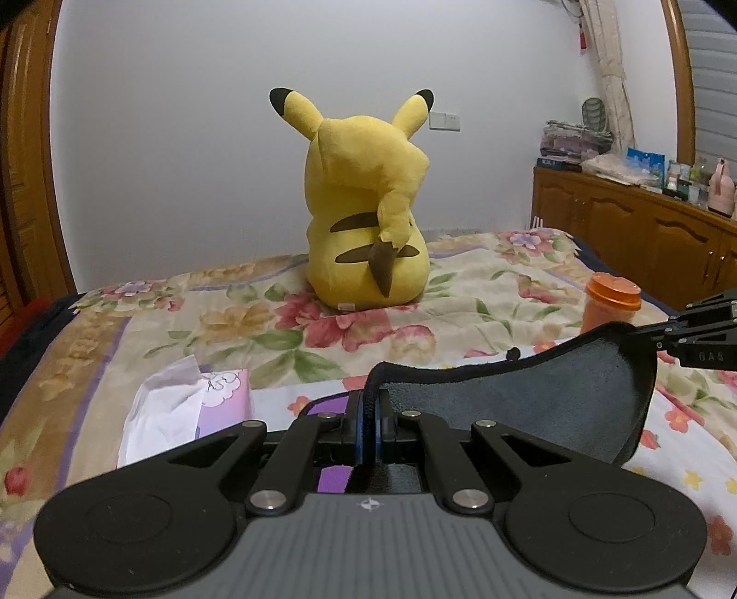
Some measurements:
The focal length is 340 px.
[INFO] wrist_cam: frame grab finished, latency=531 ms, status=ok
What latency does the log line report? 531 ms
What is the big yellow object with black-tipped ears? It is a Pikachu plush toy, seen from behind.
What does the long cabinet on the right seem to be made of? Wood
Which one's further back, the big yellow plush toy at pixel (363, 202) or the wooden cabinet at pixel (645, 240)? the wooden cabinet
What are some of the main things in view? Plush toy, grey cloth, lidded jar, tissue pack, cabinet, curtain
